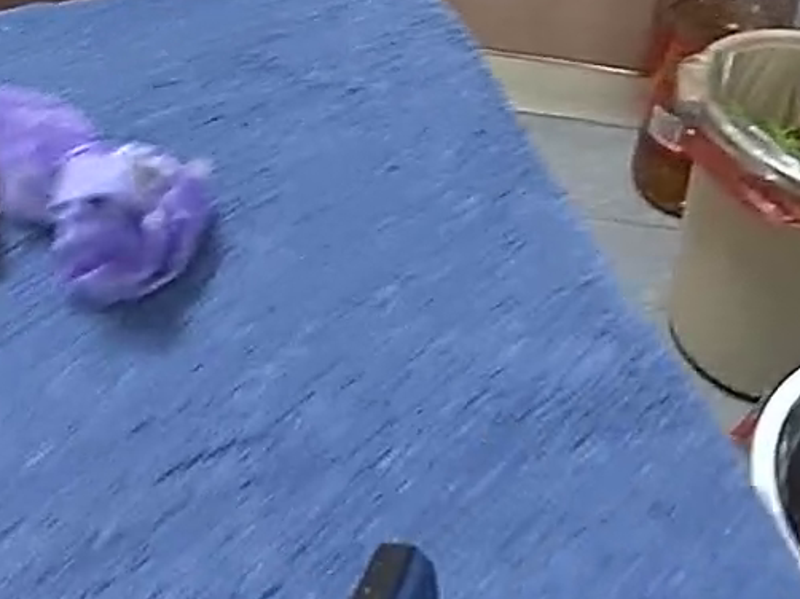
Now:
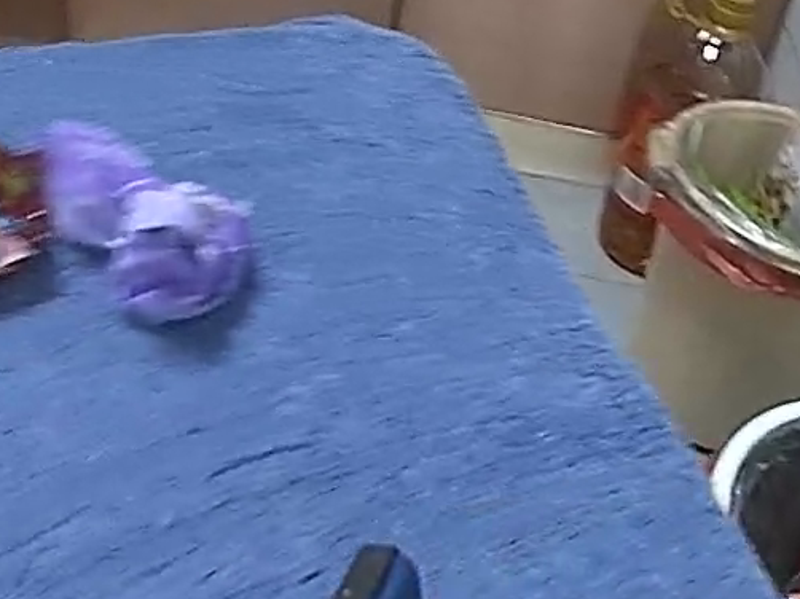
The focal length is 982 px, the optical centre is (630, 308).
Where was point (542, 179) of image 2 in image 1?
[569, 121]
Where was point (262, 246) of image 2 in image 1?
[223, 209]
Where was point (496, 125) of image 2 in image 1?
[503, 64]
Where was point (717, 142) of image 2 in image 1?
[750, 73]
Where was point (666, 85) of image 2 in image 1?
[695, 17]
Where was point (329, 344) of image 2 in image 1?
[298, 317]
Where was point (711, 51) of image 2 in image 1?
out of view
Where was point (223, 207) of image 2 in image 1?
[172, 169]
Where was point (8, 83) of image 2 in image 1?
out of view
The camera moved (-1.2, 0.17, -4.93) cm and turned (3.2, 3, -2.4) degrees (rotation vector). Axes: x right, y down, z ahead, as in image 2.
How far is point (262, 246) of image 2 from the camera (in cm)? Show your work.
In image 1: (223, 209)
Lens distortion: too large to triangulate
Depth ≈ 36.3 cm
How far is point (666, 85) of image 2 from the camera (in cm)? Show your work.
In image 1: (695, 17)
Lens distortion: too large to triangulate
Depth ≈ 112.5 cm
